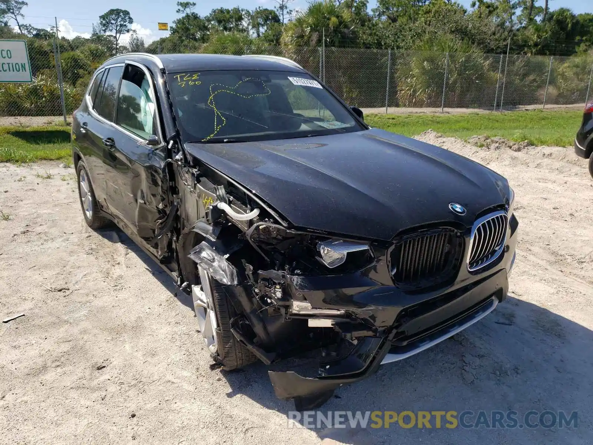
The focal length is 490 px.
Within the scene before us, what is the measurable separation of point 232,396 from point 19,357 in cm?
156

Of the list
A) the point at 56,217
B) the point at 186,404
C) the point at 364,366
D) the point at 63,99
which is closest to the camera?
the point at 364,366

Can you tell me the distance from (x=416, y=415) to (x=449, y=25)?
969 inches

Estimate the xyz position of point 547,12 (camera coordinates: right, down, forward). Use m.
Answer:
(21.32, -17.79, 41.81)

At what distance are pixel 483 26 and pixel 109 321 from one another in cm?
2546

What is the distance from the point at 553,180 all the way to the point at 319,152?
5922 millimetres

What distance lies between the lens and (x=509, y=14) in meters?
33.9

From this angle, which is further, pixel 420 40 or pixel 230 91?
pixel 420 40

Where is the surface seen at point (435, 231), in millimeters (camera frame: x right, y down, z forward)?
(737, 48, 2615)

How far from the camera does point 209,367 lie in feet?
10.6

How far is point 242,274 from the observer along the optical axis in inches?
103

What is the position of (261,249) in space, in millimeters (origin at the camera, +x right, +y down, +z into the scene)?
(-182, 139, 2588)

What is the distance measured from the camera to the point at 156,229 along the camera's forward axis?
11.9ft

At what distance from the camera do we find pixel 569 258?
4.99 m

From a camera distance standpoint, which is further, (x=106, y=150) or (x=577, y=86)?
(x=577, y=86)

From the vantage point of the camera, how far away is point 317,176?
2.89 meters

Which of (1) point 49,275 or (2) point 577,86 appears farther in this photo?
(2) point 577,86

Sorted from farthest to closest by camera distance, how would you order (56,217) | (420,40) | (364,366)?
(420,40), (56,217), (364,366)

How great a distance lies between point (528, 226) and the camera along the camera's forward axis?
5.85 meters

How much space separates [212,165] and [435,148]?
1.86 m

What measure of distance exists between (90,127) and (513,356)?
4.34 m

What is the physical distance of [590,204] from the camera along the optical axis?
21.6 ft

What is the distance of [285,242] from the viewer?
8.17ft
